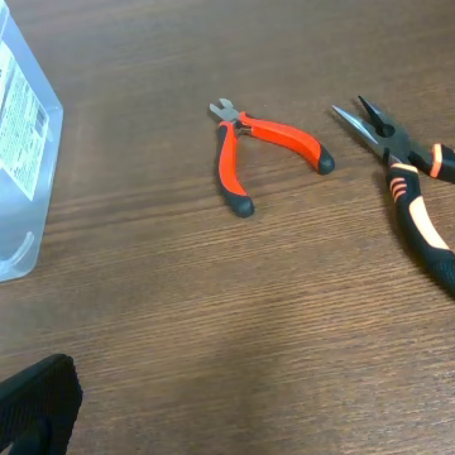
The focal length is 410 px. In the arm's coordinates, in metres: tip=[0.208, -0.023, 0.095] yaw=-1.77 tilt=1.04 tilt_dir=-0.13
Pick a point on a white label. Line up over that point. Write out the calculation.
White label: pixel (12, 120)
Where the gripper would land: (300, 442)
Error right in the picture: about -0.170 m
Error up in the picture: about 0.168 m
Picture right, in the arm's axes = (cos(yaw), sin(yaw)) = (cos(-1.77), sin(-1.77)) = (-0.198, -0.980)
Picture up, in the arm's axes = (-sin(yaw), cos(yaw)) = (0.980, -0.198)
Move = error right * picture right + error up * picture up = -0.170 * (-0.198, -0.980) + 0.168 * (0.980, -0.198) = (0.198, 0.133) m
Goal = tip + move = (0.208, -0.023) + (0.198, 0.133) = (0.406, 0.110) m
Length of the move = sqrt(0.198^2 + 0.133^2) = 0.239 m
Lined up before moving (within 0.02 m)? 0.239 >= 0.02, so no
